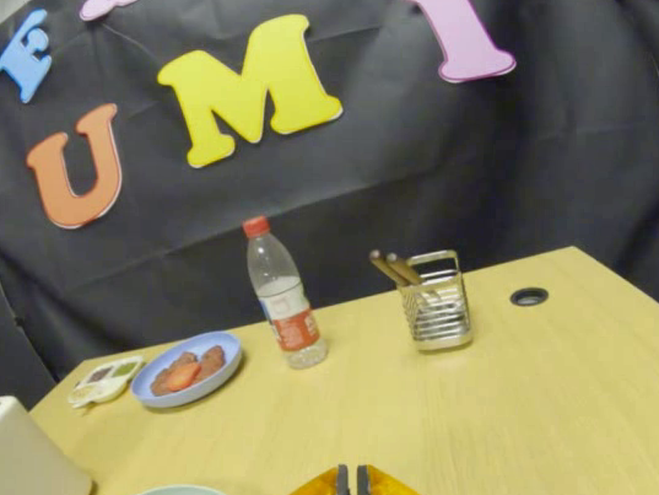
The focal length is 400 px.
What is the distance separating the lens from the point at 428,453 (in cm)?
30.0

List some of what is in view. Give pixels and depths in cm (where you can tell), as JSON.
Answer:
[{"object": "wooden table", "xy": [579, 435], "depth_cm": 24.7}, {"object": "small white tray", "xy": [106, 380], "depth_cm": 65.6}, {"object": "water bottle", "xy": [282, 294]}]

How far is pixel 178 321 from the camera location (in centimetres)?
92.6

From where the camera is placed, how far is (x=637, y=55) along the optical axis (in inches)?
22.26

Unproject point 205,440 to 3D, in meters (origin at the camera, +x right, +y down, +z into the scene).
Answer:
(-0.160, 0.262, 0.413)

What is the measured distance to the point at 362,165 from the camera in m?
0.803

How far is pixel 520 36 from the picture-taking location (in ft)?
2.160

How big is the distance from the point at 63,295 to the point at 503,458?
112.0 cm

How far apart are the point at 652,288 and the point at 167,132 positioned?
1.219 metres

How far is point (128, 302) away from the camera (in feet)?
3.021

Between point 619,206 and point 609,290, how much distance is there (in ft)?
1.298

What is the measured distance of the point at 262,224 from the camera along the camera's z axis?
1.666ft

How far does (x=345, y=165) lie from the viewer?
0.808m

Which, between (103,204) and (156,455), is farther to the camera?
(103,204)

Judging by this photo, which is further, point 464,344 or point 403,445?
point 464,344

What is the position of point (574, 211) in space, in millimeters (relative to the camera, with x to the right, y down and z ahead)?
(527, -106, 741)

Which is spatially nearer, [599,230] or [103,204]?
[599,230]

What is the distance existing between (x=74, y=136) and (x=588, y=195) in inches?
49.42
